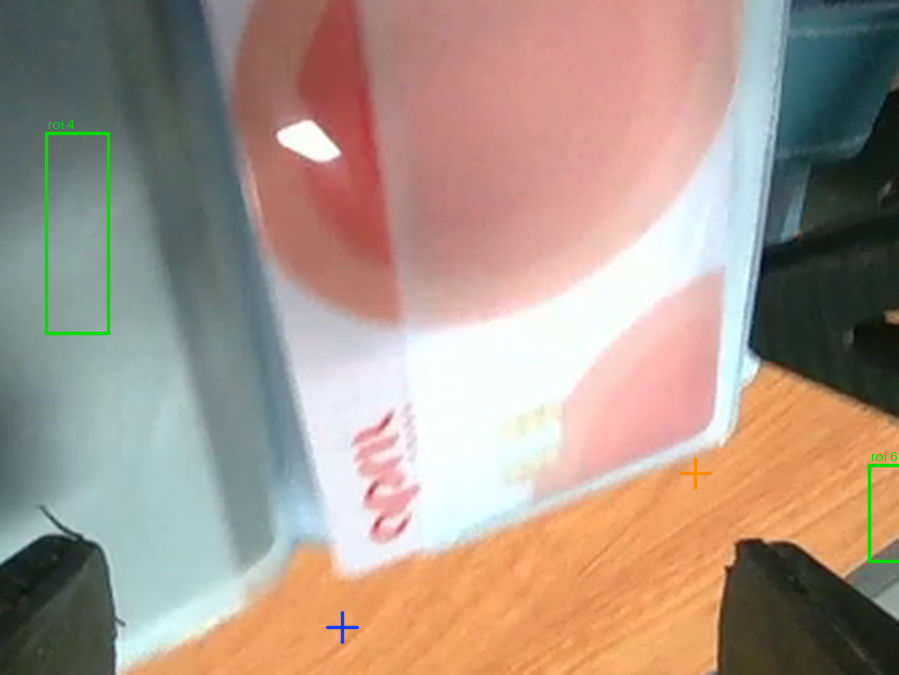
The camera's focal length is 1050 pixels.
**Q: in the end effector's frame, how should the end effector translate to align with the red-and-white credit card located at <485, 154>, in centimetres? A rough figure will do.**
Correction is 1 centimeter right and 3 centimeters up.

